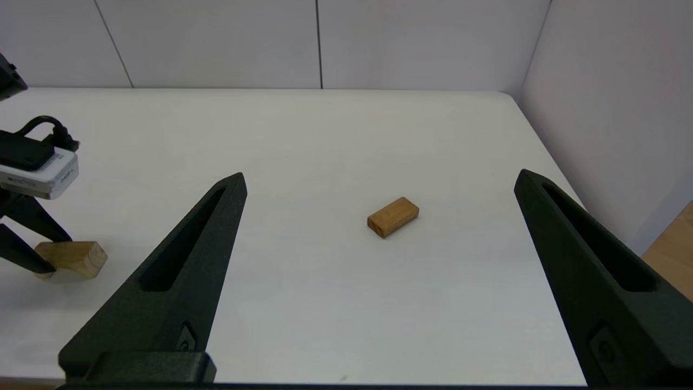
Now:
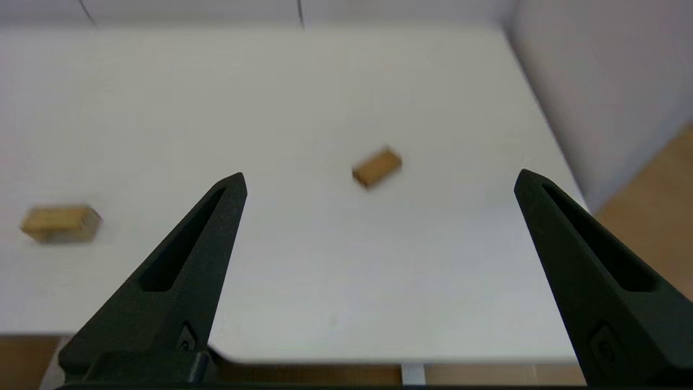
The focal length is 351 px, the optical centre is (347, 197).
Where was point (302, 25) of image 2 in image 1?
[321, 88]
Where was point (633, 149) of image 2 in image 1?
[664, 199]
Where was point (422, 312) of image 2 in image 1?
[443, 371]
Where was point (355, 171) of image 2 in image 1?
[370, 218]
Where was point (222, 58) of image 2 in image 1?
[245, 116]
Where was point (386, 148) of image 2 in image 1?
[402, 198]
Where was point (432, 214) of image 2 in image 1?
[451, 263]
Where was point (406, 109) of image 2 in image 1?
[421, 162]
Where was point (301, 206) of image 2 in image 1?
[313, 252]
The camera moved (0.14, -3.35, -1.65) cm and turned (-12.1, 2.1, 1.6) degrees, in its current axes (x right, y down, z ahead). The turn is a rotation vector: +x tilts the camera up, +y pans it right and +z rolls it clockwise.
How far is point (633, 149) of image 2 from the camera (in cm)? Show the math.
Match in image 1: (664, 199)
Lens distortion: small
With the camera's turn undone = (664, 199) rotated by (12.1, -2.1, -1.6) degrees = (647, 116)
Parallax in y = 116 - 149 = -33 px
Pixels from centre = 116 - 197 = -81 px
Depth = (focal length · move down - pixels from centre · move ahead) / parallax = (351 · (-3.35) - (-81) · (-1.65)) / (-33) = (-1175.85 - 133.65) / (-33) = -1309.5 / (-33) = 39.7 cm
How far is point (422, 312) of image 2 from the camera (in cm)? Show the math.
Match in image 1: (443, 371)
Lens distortion: small
With the camera's turn undone = (443, 371) rotated by (12.1, -2.1, -1.6) degrees = (426, 283)
Parallax in y = 283 - 312 = -29 px
Pixels from centre = 283 - 197 = 86 px
Depth = (focal length · move down - pixels from centre · move ahead) / parallax = (351 · (-3.35) - 86 · (-1.65)) / (-29) = (-1175.85 - (-141.9)) / (-29) = -1033.95 / (-29) = 35.7 cm
